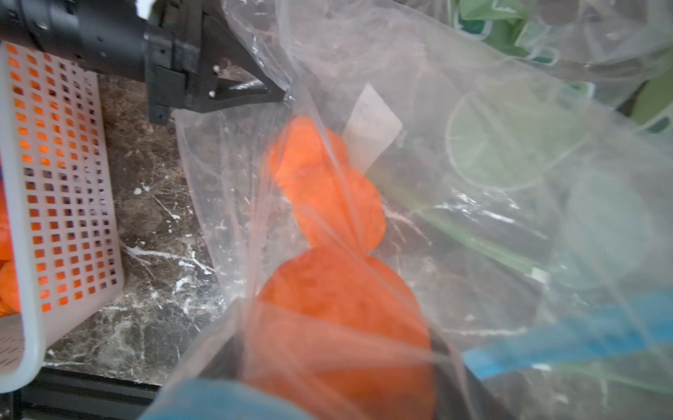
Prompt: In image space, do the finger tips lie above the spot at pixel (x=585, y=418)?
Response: yes

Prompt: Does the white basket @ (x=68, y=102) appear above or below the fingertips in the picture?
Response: above

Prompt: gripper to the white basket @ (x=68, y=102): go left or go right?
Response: left

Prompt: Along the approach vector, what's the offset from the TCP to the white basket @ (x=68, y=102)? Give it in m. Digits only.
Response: 0.190

